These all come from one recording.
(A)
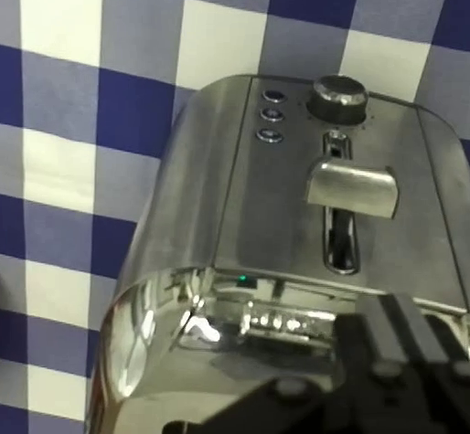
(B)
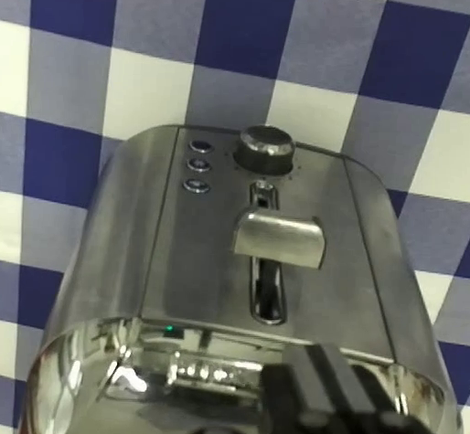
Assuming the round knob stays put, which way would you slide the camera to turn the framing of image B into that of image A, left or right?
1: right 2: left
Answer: 2
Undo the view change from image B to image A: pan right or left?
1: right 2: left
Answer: 1
